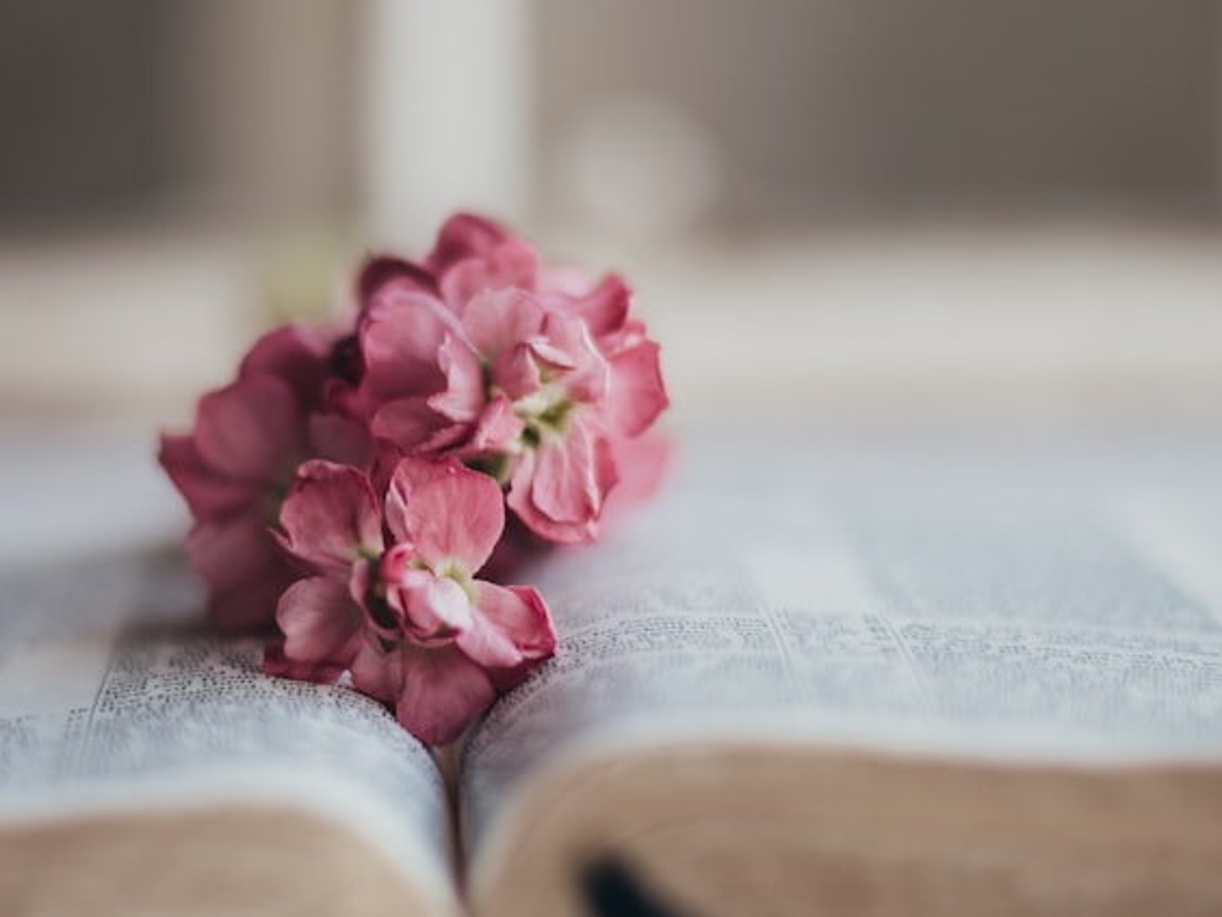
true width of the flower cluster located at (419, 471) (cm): 7.0
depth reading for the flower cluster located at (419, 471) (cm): 37.3
